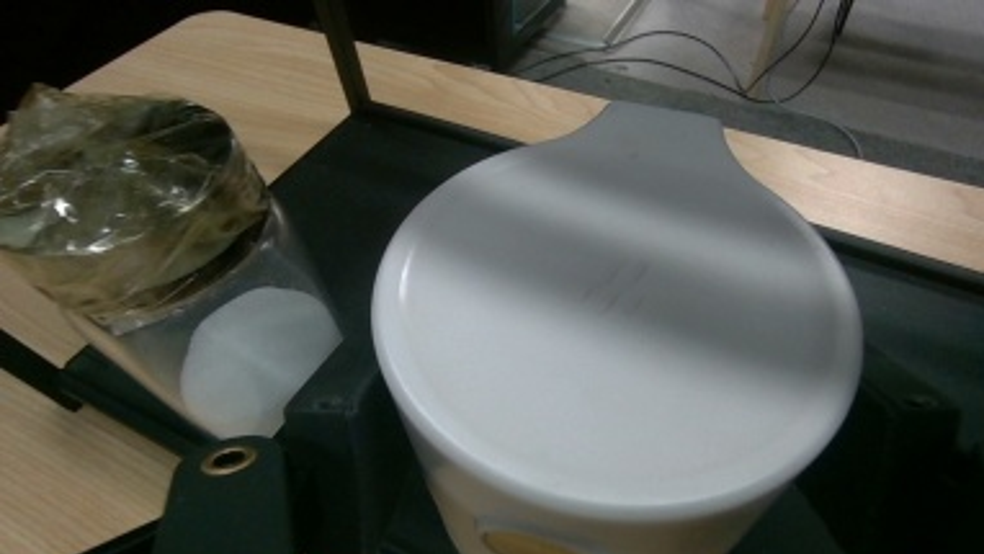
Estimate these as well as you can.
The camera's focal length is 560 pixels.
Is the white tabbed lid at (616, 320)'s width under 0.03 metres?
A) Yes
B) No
B
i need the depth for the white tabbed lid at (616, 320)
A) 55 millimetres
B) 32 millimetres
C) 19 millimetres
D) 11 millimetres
A
